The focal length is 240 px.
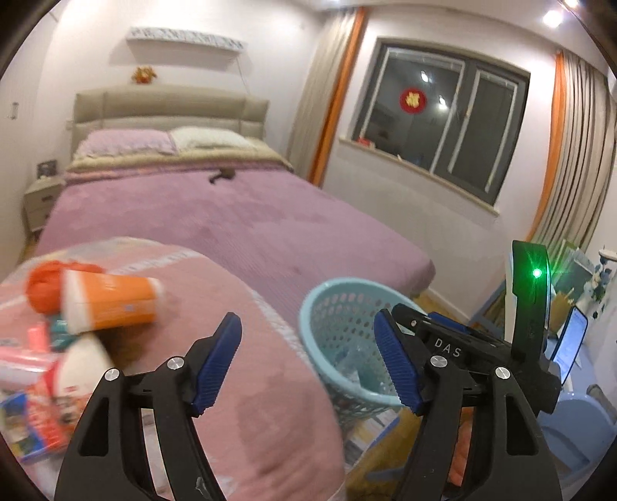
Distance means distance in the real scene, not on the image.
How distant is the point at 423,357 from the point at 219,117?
7.497ft

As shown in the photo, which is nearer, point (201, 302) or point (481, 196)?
point (201, 302)

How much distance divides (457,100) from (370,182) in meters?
1.139

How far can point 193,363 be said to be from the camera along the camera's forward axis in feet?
0.233

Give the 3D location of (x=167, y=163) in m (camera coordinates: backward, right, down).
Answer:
(-1.197, -0.875, -0.570)

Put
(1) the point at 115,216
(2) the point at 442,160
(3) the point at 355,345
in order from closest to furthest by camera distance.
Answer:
(3) the point at 355,345
(1) the point at 115,216
(2) the point at 442,160

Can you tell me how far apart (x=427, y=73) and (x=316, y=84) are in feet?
3.797

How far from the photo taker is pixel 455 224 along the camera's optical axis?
5.107ft

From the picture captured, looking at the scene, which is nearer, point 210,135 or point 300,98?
point 210,135

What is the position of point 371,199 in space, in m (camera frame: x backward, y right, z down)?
(-2.047, 0.559, -0.508)

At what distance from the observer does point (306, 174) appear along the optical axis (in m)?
2.352

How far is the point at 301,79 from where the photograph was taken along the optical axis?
2.178 m

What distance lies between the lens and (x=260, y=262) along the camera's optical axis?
71.2 cm

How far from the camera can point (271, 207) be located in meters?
1.112

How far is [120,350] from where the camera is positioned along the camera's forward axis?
173 millimetres

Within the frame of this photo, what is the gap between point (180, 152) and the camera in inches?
49.77

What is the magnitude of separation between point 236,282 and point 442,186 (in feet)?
5.863

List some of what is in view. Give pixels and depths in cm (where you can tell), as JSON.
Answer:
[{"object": "orange-and-white tube", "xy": [109, 303], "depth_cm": 14.4}, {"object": "purple cover", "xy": [216, 216], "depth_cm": 89.2}, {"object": "phone screen", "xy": [575, 347]}, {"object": "blue stool", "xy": [567, 424]}]
